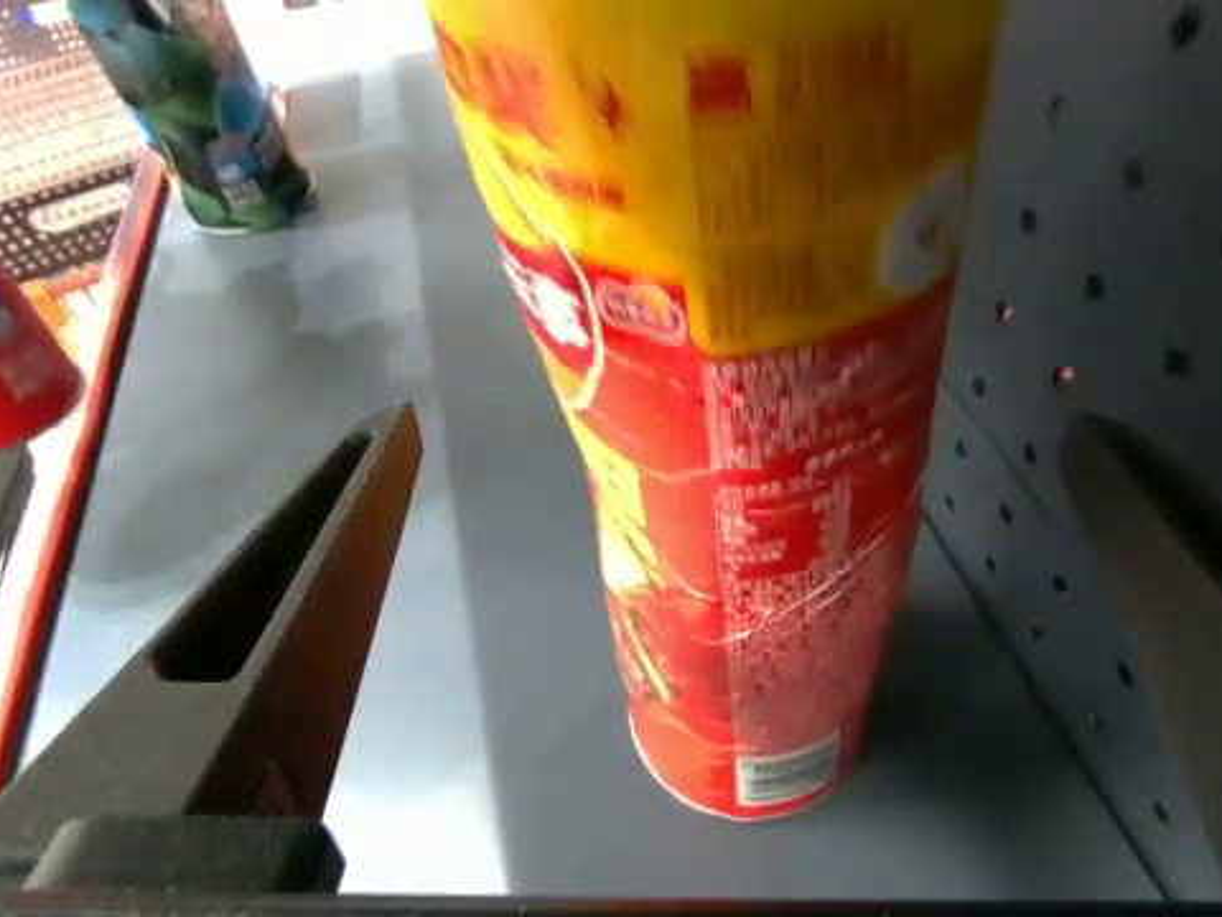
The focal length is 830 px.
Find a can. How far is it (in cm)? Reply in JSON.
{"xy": [171, 59], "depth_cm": 35.8}
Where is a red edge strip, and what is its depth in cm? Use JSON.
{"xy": [138, 230], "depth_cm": 44.7}
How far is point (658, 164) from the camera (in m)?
0.080
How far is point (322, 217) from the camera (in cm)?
46.0
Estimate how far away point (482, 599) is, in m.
0.287
